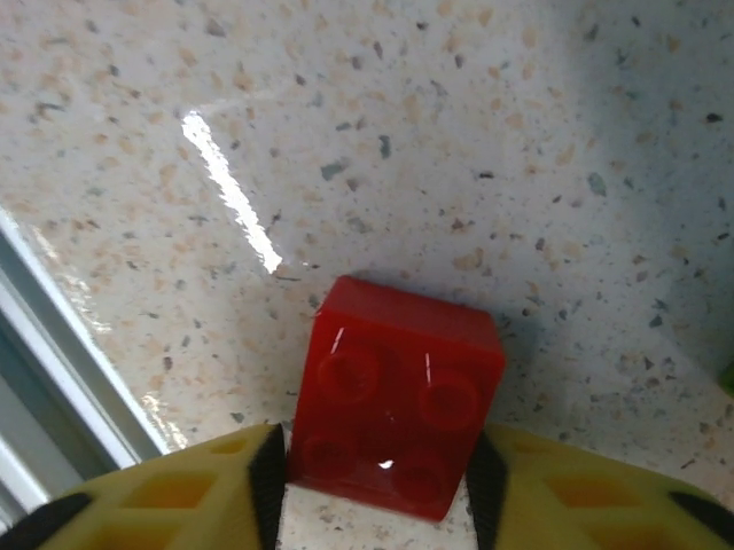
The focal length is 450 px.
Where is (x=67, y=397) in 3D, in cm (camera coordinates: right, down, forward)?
(-8.3, 3.2, 12.2)

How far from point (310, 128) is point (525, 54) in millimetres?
39

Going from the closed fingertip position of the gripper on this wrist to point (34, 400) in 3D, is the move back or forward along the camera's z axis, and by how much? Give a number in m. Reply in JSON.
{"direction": "forward", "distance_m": 0.027}

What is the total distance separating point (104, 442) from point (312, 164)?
0.10m

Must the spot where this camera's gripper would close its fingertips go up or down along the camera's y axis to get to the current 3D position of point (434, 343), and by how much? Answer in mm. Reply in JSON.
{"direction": "up", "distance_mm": 24}

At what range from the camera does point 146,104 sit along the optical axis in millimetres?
85

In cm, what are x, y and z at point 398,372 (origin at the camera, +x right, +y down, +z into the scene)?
(0.5, 1.6, 7.7)

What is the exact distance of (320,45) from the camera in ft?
0.26

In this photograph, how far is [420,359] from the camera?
76 mm

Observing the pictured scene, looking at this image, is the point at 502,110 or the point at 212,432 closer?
the point at 502,110

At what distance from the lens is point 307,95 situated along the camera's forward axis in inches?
3.17

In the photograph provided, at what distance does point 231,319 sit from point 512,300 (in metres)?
0.06

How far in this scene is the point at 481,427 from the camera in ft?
0.26

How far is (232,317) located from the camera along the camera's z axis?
0.315ft

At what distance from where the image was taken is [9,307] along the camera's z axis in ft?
0.36

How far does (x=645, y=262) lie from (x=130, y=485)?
0.09m

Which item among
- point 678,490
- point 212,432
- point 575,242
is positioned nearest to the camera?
point 678,490

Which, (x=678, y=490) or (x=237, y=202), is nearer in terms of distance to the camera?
(x=678, y=490)

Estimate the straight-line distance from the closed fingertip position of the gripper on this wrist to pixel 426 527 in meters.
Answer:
0.03

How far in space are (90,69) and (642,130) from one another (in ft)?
0.33

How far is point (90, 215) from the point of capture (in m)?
0.09

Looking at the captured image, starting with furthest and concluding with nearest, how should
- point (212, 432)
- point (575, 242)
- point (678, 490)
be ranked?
point (212, 432) → point (575, 242) → point (678, 490)

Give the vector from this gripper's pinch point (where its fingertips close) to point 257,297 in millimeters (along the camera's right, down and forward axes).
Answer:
(-25, -31, 1)

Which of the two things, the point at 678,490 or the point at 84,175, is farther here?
the point at 84,175

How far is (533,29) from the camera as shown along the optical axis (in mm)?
73

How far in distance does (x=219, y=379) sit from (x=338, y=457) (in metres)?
0.04

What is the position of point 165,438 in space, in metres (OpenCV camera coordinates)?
(-0.050, 0.039, 0.109)
